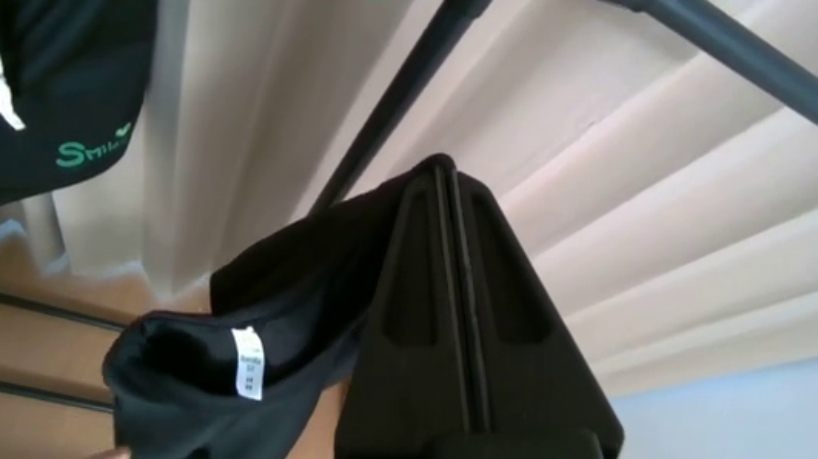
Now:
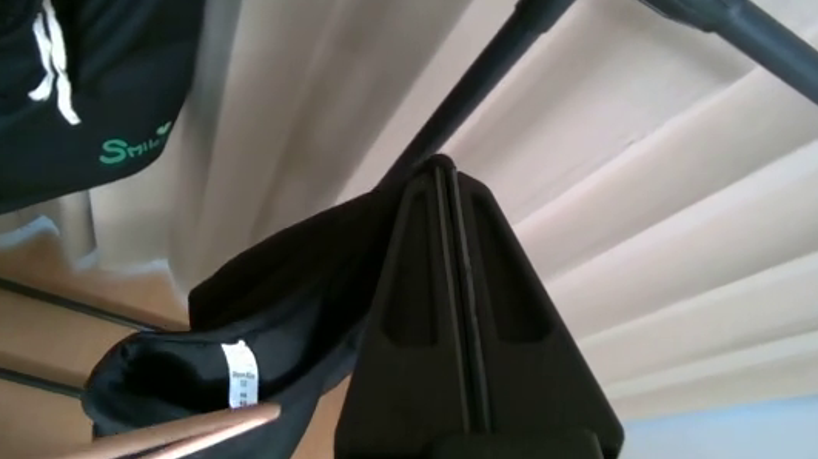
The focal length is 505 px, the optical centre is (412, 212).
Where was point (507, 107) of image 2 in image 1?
[470, 93]
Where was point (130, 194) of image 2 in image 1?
[95, 196]
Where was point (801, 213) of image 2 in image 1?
[763, 188]
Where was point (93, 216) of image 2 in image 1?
[58, 219]
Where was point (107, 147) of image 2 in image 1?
[63, 150]
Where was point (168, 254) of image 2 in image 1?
[142, 256]
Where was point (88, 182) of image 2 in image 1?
[46, 186]
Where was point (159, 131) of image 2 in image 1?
[118, 133]
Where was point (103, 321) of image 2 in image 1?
[81, 324]
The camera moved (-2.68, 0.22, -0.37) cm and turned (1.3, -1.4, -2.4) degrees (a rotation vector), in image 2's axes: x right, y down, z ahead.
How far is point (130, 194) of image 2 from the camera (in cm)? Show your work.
In image 1: (95, 196)
Lens distortion: small
Corrected for the turn = (95, 196) rotated by (-1.3, 1.4, 2.4) degrees = (113, 195)
Disparity in x = 113 - 130 = -17 px
Pixels from centre = 113 - 412 = -299 px
Depth = (focal length · move right - pixels from centre · move ahead) / disparity = (505 · (-2.68) - (-299) · (-0.37)) / (-17) = (-1353.4 - 110.63) / (-17) = -1464.03 / (-17) = 86.1 cm
